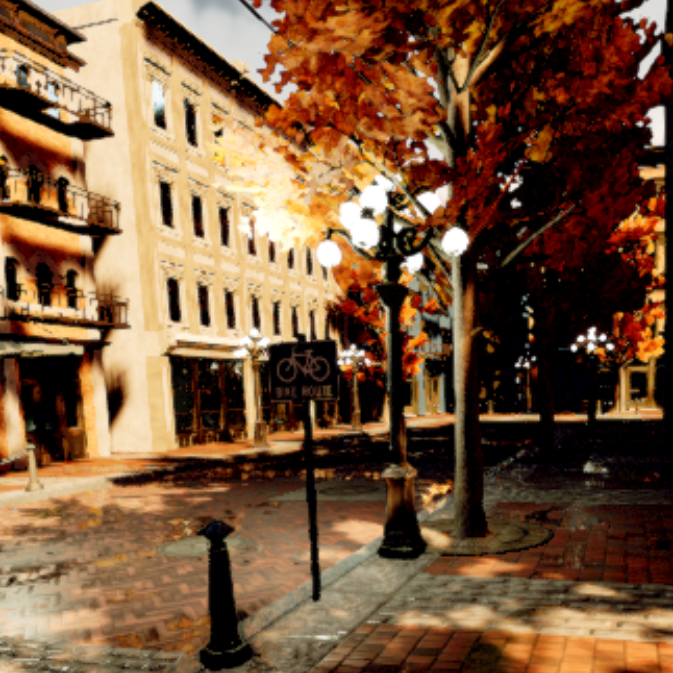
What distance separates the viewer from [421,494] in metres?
11.0

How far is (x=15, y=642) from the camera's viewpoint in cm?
500

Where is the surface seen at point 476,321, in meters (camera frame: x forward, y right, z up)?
(6.74, 1.43, 0.12)

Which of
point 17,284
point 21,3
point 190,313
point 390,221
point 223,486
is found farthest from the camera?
point 190,313

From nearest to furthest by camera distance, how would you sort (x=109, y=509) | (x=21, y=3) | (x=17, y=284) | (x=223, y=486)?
(x=109, y=509) < (x=223, y=486) < (x=17, y=284) < (x=21, y=3)

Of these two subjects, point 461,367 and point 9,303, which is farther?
point 9,303

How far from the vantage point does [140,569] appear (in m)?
7.03

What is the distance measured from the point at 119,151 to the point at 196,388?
755 cm

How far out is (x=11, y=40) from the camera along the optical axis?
20.4m

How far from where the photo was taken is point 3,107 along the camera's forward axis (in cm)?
1975

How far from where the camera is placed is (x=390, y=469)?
6.32 m

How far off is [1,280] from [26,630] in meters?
15.0

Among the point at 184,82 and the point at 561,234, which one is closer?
the point at 561,234

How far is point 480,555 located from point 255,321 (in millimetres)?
22471

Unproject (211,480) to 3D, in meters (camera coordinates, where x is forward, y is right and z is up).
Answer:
(14.62, -2.64, -3.17)

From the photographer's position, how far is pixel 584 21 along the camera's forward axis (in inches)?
299

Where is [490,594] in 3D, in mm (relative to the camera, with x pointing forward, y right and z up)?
(4829, 1195, -2012)

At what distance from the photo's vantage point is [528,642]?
386 centimetres

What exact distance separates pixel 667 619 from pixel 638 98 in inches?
182

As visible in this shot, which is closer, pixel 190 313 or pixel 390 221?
pixel 390 221

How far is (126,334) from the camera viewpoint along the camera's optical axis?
22911mm

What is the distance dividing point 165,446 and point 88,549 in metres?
13.9

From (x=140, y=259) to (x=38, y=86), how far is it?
207 inches
